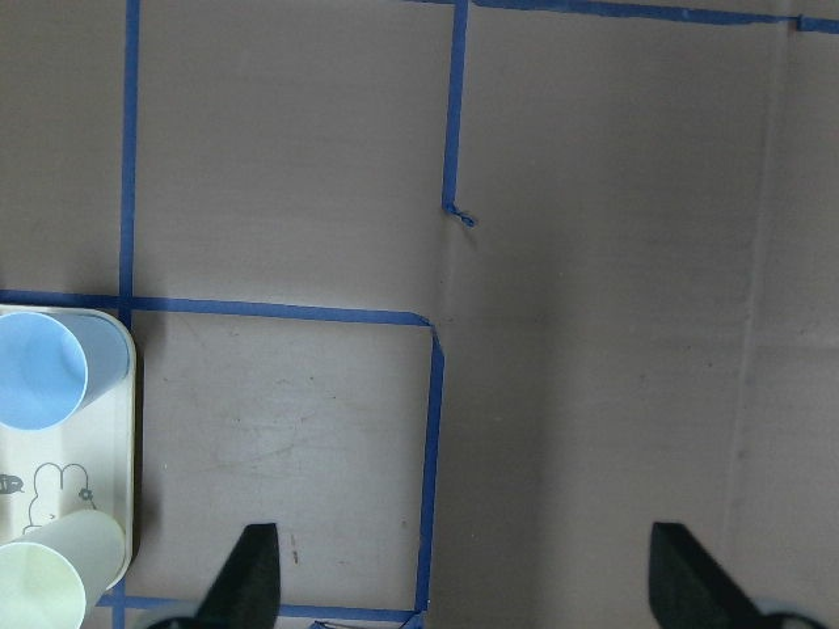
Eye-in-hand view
Measured along the approach axis, the fingertips are short of the cup located at (62,361) by 11.9 in.
For alignment with the cup located at (62,361), the direction of travel is left.
